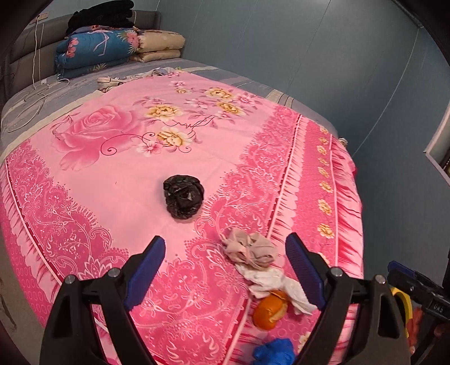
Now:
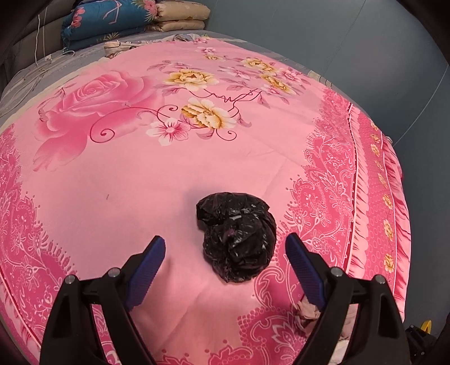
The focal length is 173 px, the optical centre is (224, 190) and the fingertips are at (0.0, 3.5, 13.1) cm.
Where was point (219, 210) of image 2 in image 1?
[172, 181]
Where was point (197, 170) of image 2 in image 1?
[165, 169]
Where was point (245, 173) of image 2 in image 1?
[193, 169]
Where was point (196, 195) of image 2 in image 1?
[164, 179]
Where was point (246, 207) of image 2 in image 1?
[186, 179]
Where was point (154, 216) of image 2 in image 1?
[141, 190]
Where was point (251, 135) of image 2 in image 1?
[201, 148]
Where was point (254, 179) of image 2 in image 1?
[199, 173]
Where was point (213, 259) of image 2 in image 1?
[169, 205]
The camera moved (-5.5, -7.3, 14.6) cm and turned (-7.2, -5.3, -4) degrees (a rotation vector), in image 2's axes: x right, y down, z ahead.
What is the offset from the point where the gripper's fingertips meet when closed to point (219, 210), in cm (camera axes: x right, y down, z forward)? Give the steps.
Same point in image 1: (172, 181)
Lens distortion: small
Corrected for the turn = (172, 181) rotated by (7.2, 5.3, 4) degrees = (190, 156)
Disparity in y = 156 - 210 = -54 px
Pixels from centre = 156 - 190 = -34 px
Depth = (focal length * move down - pixels from centre * move ahead) / disparity = (173 * (-7.3) - (-34) * 14.6) / (-54) = (-1262.9 - (-496.4)) / (-54) = -766.5 / (-54) = 14.2 cm
Right of the camera = (x - centre x) * depth / focal length = (219 - 224) * 14.2 / 173 = -0.4 cm
Down from the camera = (y - centre y) * depth / focal length = (210 - 190) * 14.2 / 173 = 1.6 cm
From the fingertips = (right, down, depth) - fingertips = (-0.4, 1.6, 14.2) - (0.0, 3.5, 13.1) = (-0.4, -1.9, 1.1) cm
Between the fingers? no
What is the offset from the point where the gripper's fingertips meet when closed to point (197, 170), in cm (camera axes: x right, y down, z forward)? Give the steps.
Same point in image 1: (165, 169)
Lens distortion: too large to triangulate
Depth by eye ~ 20.6 cm
Right of the camera = (x - centre x) * depth / focal length = (197 - 224) * 20.6 / 173 = -3.2 cm
Down from the camera = (y - centre y) * depth / focal length = (170 - 190) * 20.6 / 173 = -2.4 cm
From the fingertips = (right, down, depth) - fingertips = (-3.2, -2.4, 20.6) - (0.0, 3.5, 13.1) = (-3.2, -5.9, 7.5) cm
Between the fingers? no
